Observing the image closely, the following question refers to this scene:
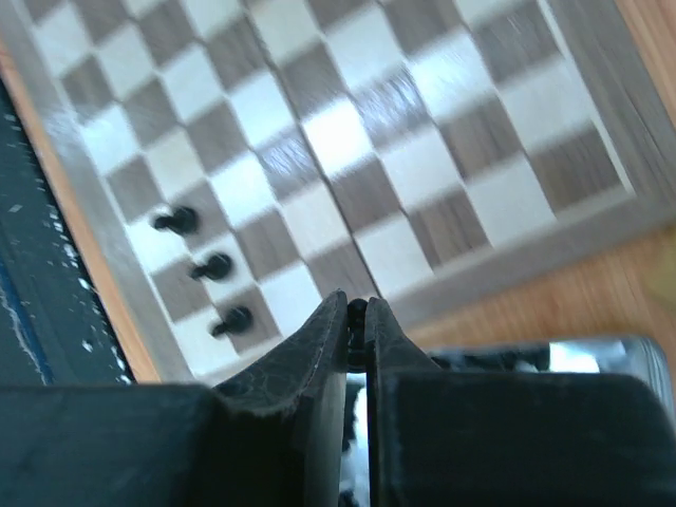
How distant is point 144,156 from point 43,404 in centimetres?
24.3

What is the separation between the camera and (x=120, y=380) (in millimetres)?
314

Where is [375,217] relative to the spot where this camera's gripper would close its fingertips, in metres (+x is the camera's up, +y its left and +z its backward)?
(0.035, -0.012, -0.067)

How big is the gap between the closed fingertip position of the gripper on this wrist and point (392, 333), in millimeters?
43

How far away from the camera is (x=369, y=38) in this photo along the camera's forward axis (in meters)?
0.21

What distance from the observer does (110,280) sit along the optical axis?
0.31 meters

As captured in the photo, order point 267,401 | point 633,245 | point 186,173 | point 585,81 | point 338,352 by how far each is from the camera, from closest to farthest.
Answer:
point 267,401, point 338,352, point 585,81, point 633,245, point 186,173

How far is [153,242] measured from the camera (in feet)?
0.85

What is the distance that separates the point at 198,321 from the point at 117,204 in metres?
0.08

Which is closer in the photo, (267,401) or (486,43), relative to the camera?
(267,401)

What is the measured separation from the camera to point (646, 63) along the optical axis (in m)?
0.19

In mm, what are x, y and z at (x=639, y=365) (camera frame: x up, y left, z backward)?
(-54, -145, -206)

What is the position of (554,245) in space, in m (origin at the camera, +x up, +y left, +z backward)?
(0.004, -0.095, -0.192)

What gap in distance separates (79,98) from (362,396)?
0.23m

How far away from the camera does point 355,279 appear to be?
22.4 cm

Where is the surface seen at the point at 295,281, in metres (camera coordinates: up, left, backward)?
(-0.014, 0.021, -0.234)

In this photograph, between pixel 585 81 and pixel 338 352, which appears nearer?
pixel 338 352

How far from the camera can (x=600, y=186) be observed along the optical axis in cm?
18.3

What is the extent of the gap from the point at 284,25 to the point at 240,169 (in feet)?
0.24

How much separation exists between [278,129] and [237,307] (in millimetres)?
95

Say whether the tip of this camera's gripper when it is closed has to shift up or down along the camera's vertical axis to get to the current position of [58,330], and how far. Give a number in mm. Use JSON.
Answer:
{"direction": "down", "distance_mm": 35}

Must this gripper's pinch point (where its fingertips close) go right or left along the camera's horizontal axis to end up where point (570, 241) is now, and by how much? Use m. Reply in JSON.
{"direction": "right", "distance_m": 0.095}

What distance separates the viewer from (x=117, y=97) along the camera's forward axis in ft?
0.84

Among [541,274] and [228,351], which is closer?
[541,274]

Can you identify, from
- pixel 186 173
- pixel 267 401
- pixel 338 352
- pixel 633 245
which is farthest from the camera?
pixel 186 173

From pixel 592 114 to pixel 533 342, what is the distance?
110 millimetres

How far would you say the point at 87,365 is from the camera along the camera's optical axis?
0.32 meters
